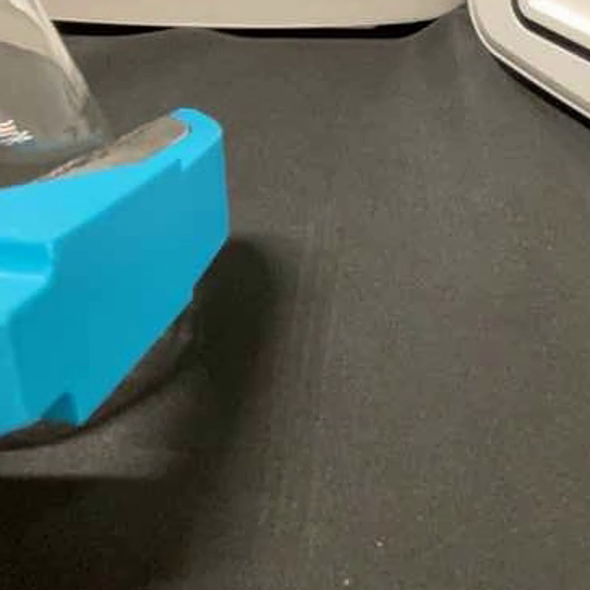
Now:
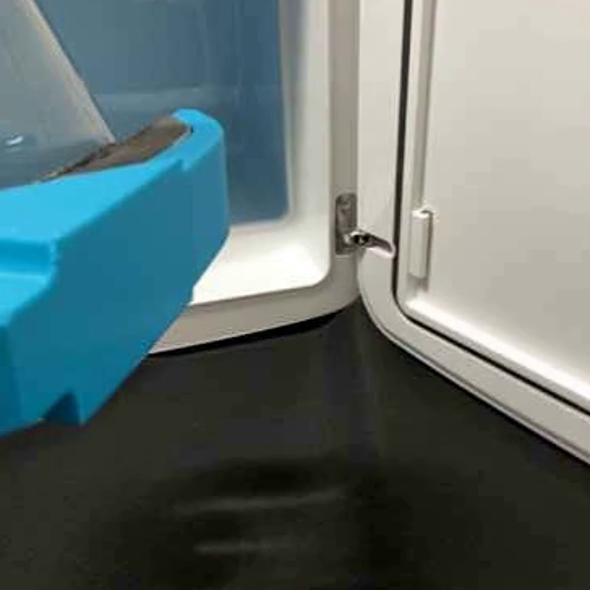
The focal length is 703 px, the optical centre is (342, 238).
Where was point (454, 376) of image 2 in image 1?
[567, 95]
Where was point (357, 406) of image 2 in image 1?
[454, 109]
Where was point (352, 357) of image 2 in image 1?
[447, 66]
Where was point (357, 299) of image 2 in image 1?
[461, 4]
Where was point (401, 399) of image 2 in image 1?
[503, 110]
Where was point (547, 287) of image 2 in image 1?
out of view
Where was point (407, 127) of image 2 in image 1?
out of view
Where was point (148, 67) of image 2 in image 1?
out of view
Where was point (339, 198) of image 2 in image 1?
out of view
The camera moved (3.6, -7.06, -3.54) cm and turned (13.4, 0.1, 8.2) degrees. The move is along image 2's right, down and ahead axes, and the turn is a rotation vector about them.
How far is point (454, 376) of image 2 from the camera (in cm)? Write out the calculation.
Same point in image 1: (567, 95)
Lens distortion: small
With the camera's turn undone = (567, 95) rotated by (-13.4, -0.1, -8.2) degrees = (550, 231)
Disparity in y = 231 − 376 = -145 px
Pixels from centre = 231 − 238 = -7 px
Depth = (focal length × move down − pixels from centre × move ahead) ÷ disparity = (703 × (-7.06) − (-7) × (-3.54)) ÷ (-145) = (-4963.18 − 24.78) ÷ (-145) = -4987.96 ÷ (-145) = 34.4 cm
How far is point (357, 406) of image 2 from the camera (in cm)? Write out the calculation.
Same point in image 1: (454, 109)
Lens distortion: small
With the camera's turn undone = (454, 109) rotated by (-13.4, -0.1, -8.2) degrees = (443, 260)
Disparity in y = 260 − 406 = -146 px
Pixels from centre = 260 − 238 = 22 px
Depth = (focal length × move down − pixels from centre × move ahead) ÷ disparity = (703 × (-7.06) − 22 × (-3.54)) ÷ (-146) = (-4963.18 − (-77.88)) ÷ (-146) = -4885.3 ÷ (-146) = 33.5 cm
